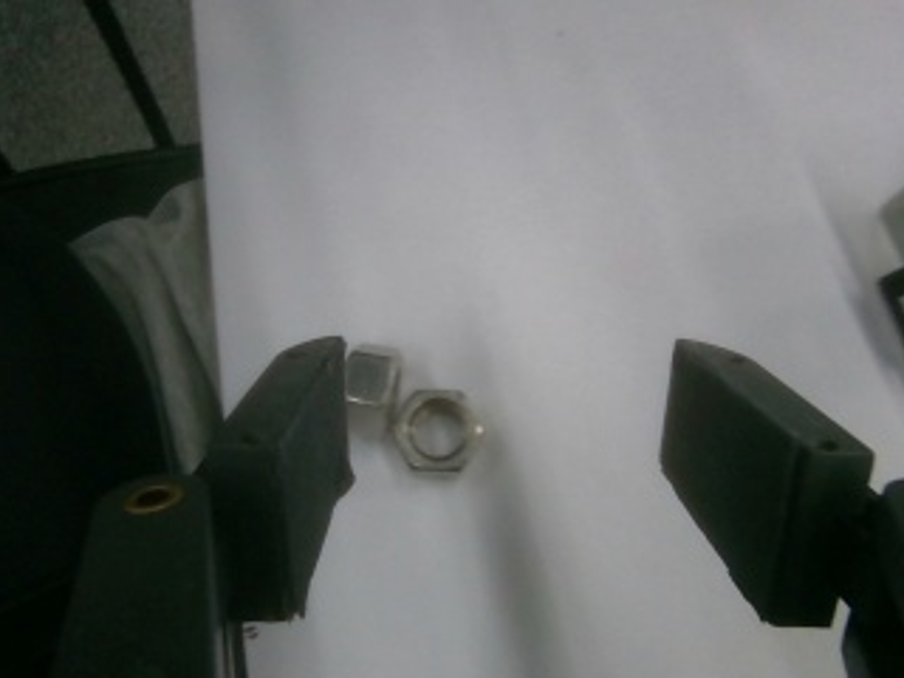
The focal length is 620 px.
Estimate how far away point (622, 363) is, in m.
0.171
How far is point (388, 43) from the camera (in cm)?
20.2
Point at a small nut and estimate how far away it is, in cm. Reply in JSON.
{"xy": [371, 365], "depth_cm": 14.8}
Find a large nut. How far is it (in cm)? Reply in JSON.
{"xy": [436, 427], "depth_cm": 16.0}
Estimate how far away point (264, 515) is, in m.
0.068
